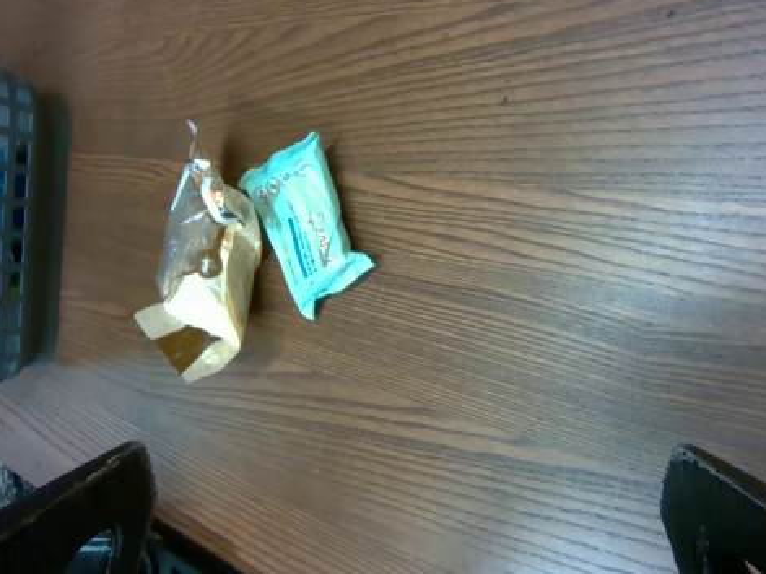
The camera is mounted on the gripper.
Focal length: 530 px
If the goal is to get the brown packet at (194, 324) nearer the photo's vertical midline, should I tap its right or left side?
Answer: left
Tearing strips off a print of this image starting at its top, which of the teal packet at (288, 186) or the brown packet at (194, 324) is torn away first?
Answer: the teal packet
